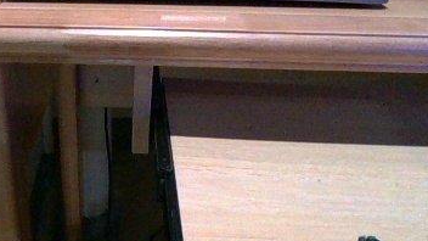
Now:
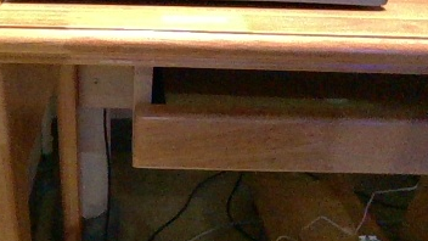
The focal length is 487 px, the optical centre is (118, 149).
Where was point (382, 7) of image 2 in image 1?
[383, 6]
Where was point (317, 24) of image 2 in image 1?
[319, 23]
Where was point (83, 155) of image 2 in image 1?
[83, 154]
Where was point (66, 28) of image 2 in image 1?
[66, 27]
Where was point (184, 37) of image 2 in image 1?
[184, 36]
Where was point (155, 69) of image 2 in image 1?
[155, 69]
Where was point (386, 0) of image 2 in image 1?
out of view
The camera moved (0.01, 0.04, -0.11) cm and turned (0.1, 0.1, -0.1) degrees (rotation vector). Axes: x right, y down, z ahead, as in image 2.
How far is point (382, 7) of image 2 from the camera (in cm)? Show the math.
In image 1: (383, 6)
Lens distortion: small
Without the rotation = (383, 6) rotated by (-0.1, -0.1, 0.1) degrees = (382, 8)
Shift in y = 8 − 7 = 1 px, too small to triangulate
Estimated depth ≈ 37.4 cm
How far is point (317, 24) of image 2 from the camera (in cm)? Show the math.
In image 1: (319, 23)
Lens distortion: small
Without the rotation = (319, 23) rotated by (-0.1, -0.1, 0.1) degrees = (318, 24)
Shift in x = 318 − 317 = 1 px, too small to triangulate
Estimated depth ≈ 33.7 cm
